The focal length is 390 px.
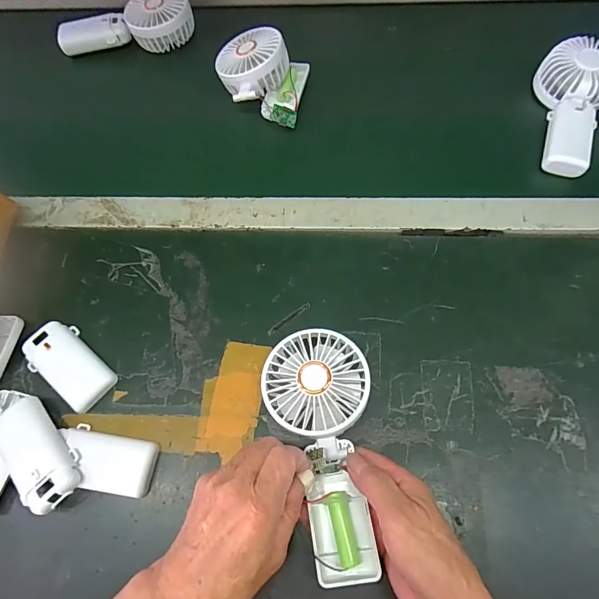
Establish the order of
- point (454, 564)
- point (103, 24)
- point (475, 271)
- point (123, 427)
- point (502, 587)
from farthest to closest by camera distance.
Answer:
point (103, 24), point (475, 271), point (123, 427), point (502, 587), point (454, 564)

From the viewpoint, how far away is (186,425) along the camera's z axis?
1.153 ft

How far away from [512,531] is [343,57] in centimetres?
55.8

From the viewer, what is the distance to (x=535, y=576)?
0.977 feet

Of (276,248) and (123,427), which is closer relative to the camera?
(123,427)

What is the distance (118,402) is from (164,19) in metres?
0.491

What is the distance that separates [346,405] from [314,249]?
177mm

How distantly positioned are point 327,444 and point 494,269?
0.245 metres

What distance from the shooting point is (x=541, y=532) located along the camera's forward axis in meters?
0.310

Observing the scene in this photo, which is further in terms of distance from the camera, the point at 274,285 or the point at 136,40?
the point at 136,40

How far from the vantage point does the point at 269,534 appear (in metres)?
0.243

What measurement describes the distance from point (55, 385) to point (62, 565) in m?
0.144

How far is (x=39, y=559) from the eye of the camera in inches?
12.21

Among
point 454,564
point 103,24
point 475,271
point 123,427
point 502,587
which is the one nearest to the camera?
point 454,564

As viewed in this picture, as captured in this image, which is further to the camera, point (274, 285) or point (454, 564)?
point (274, 285)

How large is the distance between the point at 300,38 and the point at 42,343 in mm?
487

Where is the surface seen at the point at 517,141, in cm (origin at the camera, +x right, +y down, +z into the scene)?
(25.7, -18.6, 46.4)

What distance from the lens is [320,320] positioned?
0.389 meters

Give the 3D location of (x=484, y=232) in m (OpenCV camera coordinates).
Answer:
(0.195, -0.070, 0.416)

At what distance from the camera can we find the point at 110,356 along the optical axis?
37.8 cm

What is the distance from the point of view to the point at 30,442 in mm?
326

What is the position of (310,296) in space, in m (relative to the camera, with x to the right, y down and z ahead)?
(0.011, -0.003, 0.401)

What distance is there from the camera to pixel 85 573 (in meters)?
0.307
